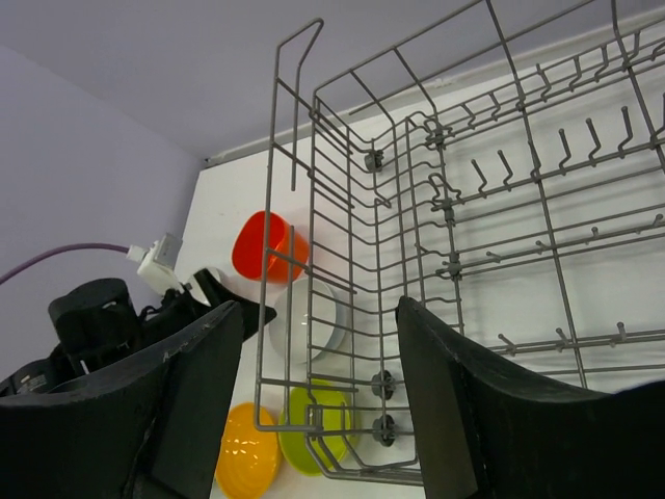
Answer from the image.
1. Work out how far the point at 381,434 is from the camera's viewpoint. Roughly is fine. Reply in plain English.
The depth of the point at 381,434 is 0.48 m.
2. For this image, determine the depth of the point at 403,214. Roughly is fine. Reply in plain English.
The point at 403,214 sits 0.58 m from the camera.
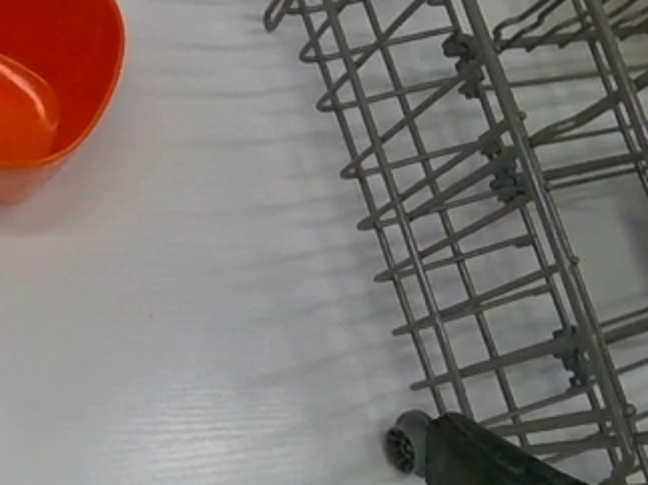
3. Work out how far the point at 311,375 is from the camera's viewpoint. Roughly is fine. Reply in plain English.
The depth of the point at 311,375 is 0.41 m.
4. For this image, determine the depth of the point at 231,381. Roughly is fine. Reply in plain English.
The point at 231,381 sits 0.39 m from the camera.
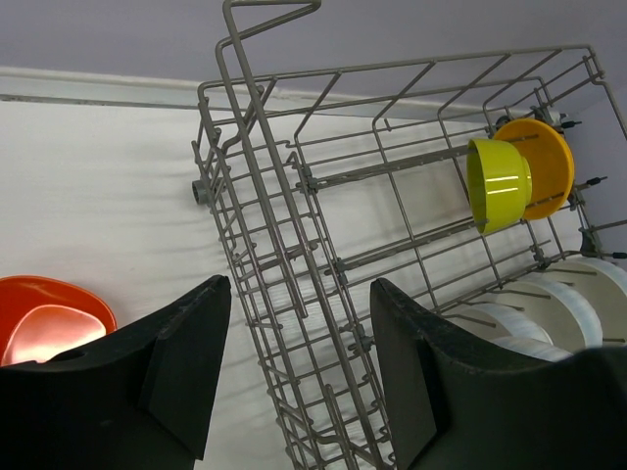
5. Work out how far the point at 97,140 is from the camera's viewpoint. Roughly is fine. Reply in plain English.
The depth of the point at 97,140 is 0.39 m.
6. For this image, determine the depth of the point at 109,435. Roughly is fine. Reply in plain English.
The point at 109,435 sits 0.06 m from the camera.
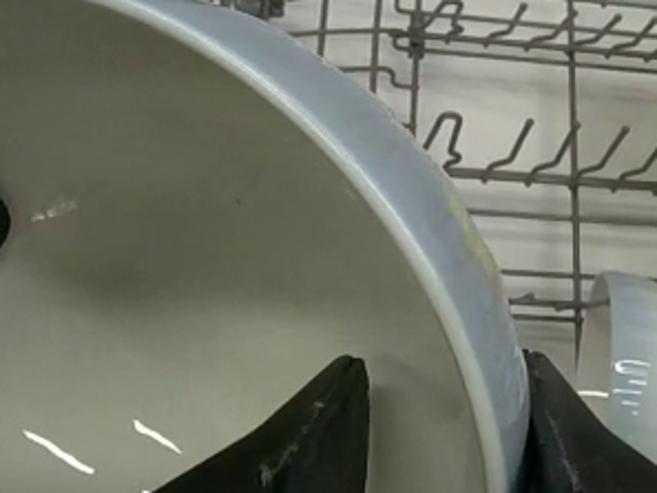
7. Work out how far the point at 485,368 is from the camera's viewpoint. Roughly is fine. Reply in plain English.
The depth of the point at 485,368 is 0.10 m.
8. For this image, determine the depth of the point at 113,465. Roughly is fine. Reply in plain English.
The point at 113,465 sits 0.17 m from the camera.
